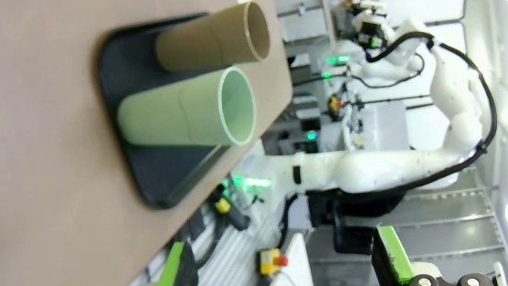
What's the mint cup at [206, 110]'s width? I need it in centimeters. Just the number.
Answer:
7.2
